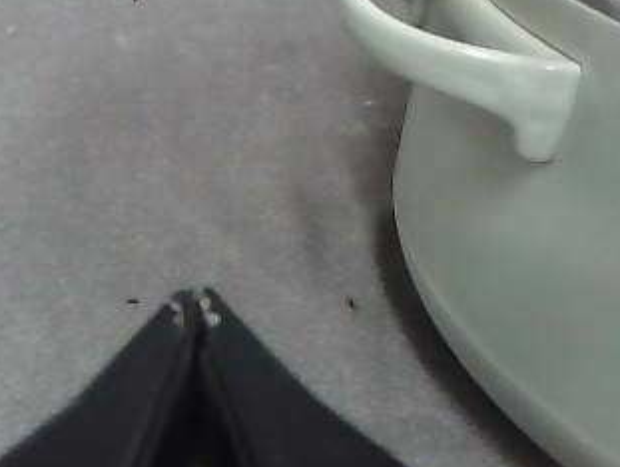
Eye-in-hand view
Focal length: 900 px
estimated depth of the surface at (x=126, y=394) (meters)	0.098
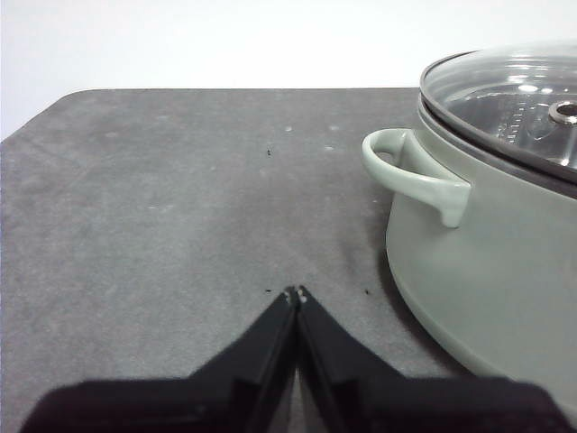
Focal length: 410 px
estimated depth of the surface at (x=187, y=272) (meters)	0.314
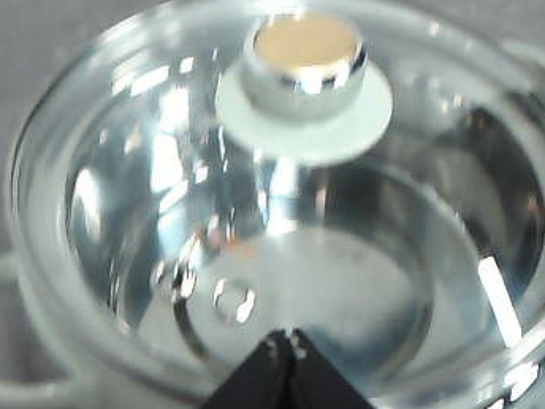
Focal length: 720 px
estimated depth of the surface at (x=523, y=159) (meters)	0.324
